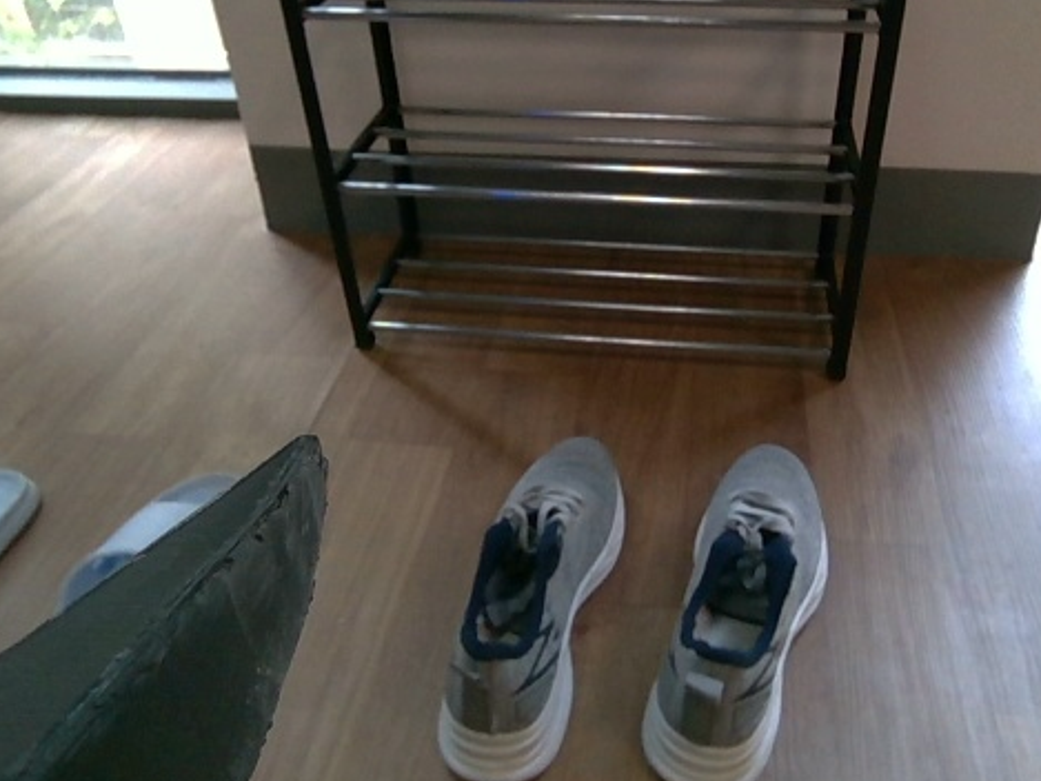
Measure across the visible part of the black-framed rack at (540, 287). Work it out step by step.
Real span ≈ 52.5 cm
Edge pixels: (291, 53), (895, 53)
Apparent span = 895 − 291 = 604 px
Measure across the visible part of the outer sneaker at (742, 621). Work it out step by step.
Real span ≈ 7.3 cm
Edge pixels: (686, 605), (792, 636)
Apparent span = √((792 − 686)² + (636 − 605)²) = 110 px
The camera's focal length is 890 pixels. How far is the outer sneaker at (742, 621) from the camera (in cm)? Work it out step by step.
Depth = focal length × real span / apparent span = 890 × 7.3 / 110 = 59.1 cm
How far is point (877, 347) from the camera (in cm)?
93.1
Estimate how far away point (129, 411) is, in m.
0.858
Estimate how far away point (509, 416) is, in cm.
84.7
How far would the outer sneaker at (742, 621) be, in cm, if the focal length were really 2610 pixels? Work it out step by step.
Depth = focal length × real span / apparent span = 2610 × 7.3 / 110 = 173.2 cm
